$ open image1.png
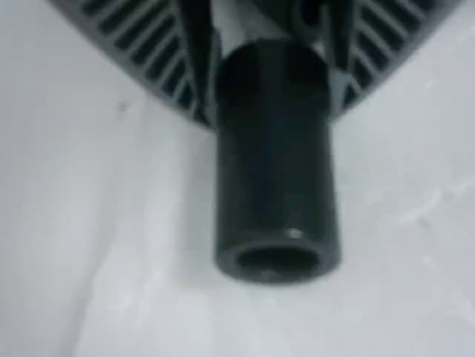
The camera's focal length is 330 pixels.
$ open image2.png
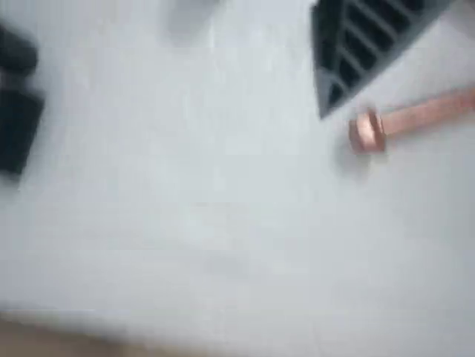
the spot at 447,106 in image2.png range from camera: 0.231 m.
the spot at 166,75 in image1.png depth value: 0.100 m.
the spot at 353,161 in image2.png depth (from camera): 0.254 m.
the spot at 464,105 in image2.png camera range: 0.229 m.
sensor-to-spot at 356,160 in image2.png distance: 0.254 m.
